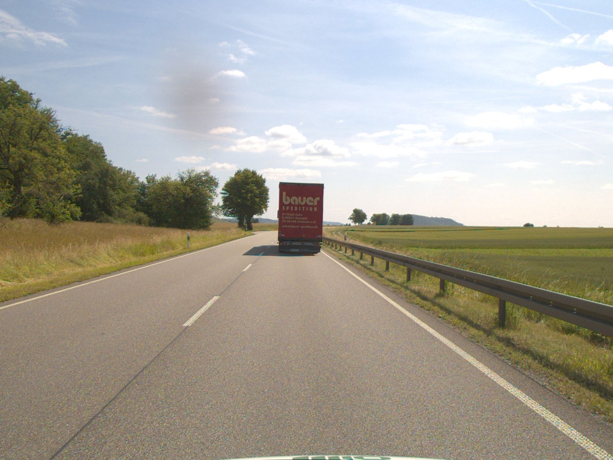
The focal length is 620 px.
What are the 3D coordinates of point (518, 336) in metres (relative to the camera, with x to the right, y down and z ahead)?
(2.94, 1.41, 8.57)

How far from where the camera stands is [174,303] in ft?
40.0

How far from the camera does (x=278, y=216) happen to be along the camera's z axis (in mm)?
34088

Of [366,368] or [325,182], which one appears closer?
[366,368]

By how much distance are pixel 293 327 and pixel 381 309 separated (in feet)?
8.58

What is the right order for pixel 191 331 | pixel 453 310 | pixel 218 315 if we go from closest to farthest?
pixel 191 331
pixel 218 315
pixel 453 310

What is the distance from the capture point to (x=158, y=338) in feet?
27.6

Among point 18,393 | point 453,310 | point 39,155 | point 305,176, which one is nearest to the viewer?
point 18,393

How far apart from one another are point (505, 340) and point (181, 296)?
24.3ft

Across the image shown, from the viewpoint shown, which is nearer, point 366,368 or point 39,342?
point 366,368

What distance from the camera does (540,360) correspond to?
7057 millimetres

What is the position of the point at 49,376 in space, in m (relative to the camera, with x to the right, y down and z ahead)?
(-2.64, 1.44, 6.38)

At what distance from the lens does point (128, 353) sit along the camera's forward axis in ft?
24.6

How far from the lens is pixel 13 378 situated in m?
6.20

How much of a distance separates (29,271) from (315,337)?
44.8ft

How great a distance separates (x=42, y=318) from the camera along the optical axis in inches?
408

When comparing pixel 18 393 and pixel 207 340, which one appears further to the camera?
pixel 207 340

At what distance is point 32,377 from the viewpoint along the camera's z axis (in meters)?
6.30

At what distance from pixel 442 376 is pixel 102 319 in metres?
6.11

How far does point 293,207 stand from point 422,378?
28311mm

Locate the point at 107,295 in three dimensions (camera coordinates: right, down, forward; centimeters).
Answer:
(-440, 138, 1373)

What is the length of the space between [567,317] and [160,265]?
1884cm

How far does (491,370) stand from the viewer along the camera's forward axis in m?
6.79
